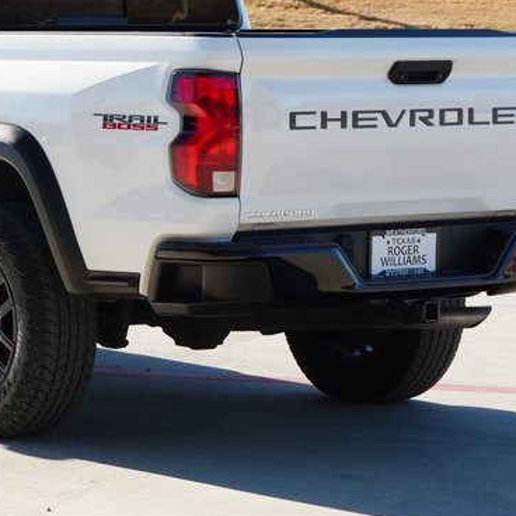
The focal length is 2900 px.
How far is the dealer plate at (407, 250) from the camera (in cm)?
952.4
